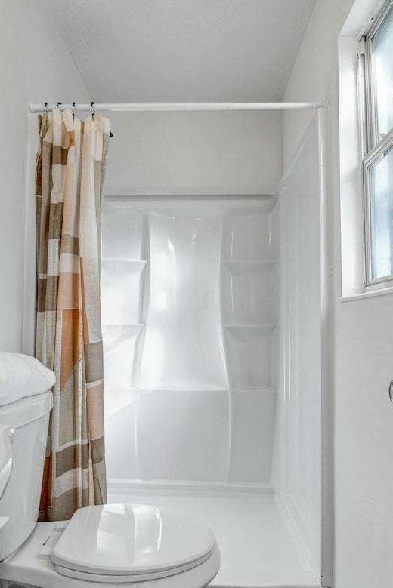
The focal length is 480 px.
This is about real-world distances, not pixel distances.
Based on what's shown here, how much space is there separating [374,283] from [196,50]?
1607mm

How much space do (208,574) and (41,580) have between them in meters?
0.43

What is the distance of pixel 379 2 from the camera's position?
1473 mm

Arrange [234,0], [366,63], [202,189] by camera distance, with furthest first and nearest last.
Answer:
[202,189] > [234,0] > [366,63]

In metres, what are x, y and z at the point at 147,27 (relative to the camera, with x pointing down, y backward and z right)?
(-1.22, -2.25, -0.22)

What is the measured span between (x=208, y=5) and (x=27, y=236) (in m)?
1.26

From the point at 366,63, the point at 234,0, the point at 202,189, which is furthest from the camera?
the point at 202,189

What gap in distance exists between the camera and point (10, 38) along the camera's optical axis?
5.44 feet

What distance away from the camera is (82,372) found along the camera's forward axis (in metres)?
1.71

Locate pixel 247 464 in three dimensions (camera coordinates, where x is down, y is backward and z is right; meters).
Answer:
(1.03, -2.84, 0.31)

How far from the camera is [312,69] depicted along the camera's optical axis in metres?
2.10

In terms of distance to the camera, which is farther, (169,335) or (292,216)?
(169,335)

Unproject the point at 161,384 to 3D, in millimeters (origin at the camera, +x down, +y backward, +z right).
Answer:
(555, -2901, -215)

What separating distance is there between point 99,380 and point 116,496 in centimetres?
133

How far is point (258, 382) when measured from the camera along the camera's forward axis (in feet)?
9.52

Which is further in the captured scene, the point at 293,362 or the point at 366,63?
the point at 293,362

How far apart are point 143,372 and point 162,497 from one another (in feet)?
2.42

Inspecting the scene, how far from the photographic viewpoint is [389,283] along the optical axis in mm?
1371

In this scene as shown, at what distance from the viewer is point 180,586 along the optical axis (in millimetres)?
1151

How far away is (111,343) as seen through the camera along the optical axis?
2932 mm

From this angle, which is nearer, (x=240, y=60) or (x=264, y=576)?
(x=264, y=576)

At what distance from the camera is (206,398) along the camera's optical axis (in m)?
2.88

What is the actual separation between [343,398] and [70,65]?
2.06m
